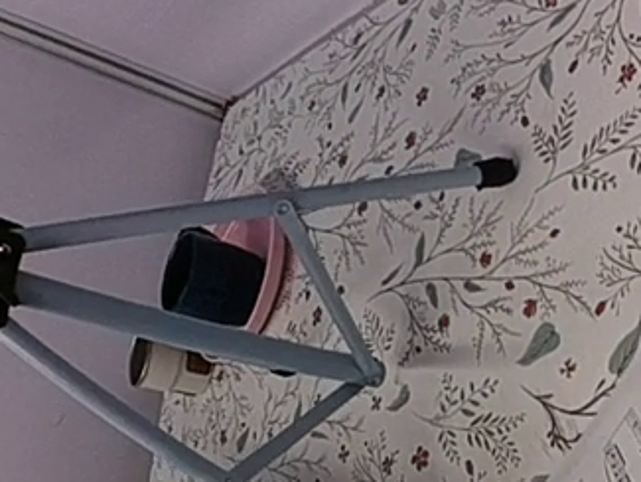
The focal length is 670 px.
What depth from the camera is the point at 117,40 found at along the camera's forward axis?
0.923 metres

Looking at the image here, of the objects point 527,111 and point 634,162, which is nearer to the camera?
point 634,162

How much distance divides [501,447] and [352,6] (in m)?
0.535

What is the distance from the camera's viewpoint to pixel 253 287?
689 millimetres

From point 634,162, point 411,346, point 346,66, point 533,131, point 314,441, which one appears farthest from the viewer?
point 346,66

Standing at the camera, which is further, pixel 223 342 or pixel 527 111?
pixel 527 111

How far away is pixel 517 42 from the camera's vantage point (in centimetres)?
45.9

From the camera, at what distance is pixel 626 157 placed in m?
0.349

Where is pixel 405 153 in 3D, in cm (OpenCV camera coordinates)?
(7.0, -7.2, 54.8)

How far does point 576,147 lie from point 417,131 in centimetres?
17.8

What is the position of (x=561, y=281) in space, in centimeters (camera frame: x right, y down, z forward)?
(13.7, 2.4, 36.8)

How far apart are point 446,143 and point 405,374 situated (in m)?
0.176

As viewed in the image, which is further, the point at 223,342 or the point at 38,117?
the point at 38,117

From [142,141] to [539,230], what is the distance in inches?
29.90

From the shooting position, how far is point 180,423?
830 millimetres

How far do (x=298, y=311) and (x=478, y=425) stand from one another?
0.268m

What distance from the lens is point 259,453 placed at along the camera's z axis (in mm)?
377

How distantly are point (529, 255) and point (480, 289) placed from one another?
0.145ft

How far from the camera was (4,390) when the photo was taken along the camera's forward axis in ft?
2.841

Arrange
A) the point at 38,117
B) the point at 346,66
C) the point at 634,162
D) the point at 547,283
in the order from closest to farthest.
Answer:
the point at 634,162 < the point at 547,283 < the point at 346,66 < the point at 38,117

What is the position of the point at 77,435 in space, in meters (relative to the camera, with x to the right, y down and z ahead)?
(-0.356, 0.279, 0.911)

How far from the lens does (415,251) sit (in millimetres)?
499

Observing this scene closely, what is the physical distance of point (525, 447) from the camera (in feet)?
1.172
